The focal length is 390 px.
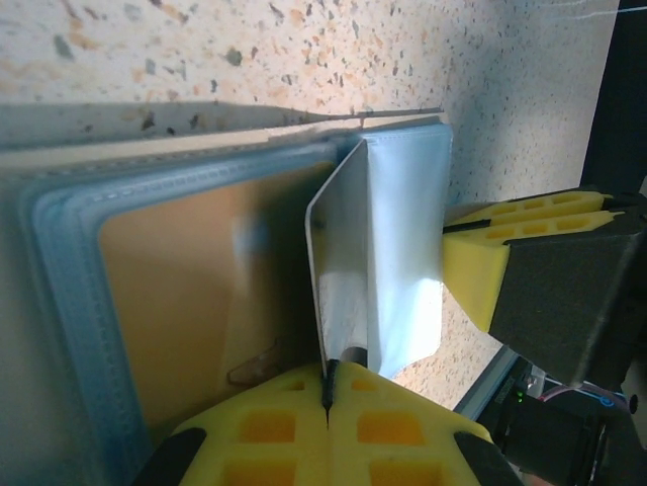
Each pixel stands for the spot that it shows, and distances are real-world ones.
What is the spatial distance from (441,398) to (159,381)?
7.92 inches

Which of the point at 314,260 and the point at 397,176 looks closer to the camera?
the point at 314,260

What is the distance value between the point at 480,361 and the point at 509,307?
175 millimetres

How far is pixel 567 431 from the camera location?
323mm

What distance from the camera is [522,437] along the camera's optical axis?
335 mm

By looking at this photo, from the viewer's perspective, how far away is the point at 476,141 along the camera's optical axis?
190mm

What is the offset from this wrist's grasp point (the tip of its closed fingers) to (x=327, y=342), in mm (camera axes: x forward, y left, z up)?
(0, 0, 11)

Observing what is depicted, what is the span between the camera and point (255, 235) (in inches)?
3.42

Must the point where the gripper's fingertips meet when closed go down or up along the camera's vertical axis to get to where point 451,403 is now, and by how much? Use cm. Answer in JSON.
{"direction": "down", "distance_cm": 7.0}

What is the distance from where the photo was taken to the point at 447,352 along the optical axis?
0.731 ft

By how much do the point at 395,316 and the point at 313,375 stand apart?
2.77 inches

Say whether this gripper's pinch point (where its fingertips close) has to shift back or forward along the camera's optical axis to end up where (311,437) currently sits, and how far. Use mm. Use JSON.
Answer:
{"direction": "back", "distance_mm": 33}

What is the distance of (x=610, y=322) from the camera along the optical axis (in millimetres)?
125

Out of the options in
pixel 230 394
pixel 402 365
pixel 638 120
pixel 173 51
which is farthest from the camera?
pixel 638 120

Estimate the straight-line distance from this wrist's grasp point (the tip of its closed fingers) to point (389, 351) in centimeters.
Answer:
6.4

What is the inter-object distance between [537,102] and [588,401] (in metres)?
0.255

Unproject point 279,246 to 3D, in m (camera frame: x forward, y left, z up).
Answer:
(0.094, 0.010, -0.001)

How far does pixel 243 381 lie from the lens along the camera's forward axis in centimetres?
9.3

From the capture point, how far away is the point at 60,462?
0.221 ft

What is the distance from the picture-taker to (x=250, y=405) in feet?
0.230

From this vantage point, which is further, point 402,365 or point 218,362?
point 402,365

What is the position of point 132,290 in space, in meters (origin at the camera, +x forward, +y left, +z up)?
(0.066, 0.032, -0.008)

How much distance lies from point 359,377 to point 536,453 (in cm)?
33.4

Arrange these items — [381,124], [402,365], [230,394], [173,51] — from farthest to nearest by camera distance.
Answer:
[402,365] > [381,124] > [230,394] > [173,51]

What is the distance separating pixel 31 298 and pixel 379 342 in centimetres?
10.9

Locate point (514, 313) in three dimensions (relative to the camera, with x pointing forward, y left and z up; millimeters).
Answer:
(136, -66, -25)

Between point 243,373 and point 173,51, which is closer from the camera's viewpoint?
point 173,51
